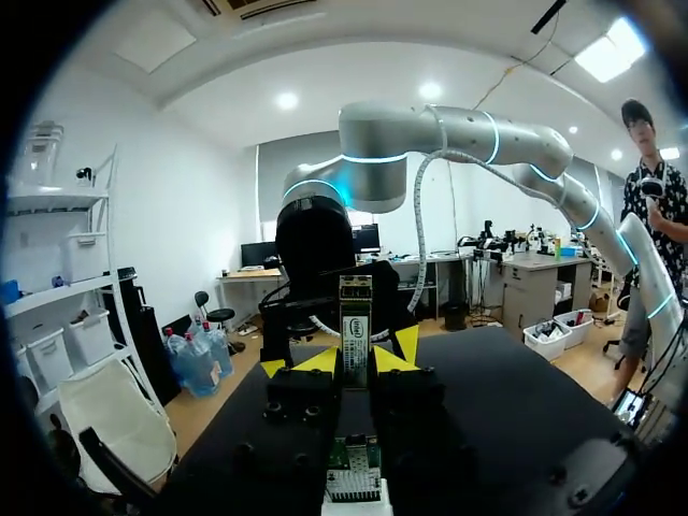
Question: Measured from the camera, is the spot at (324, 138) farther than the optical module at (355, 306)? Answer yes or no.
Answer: Yes

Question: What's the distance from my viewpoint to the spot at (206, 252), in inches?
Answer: 88.5 inches

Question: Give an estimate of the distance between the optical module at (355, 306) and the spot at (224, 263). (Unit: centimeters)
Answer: 297.4 centimeters

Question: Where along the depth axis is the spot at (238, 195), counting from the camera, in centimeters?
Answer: 288.4 centimeters

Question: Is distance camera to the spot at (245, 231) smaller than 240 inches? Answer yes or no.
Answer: Yes

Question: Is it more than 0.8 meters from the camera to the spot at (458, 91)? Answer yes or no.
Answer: Yes

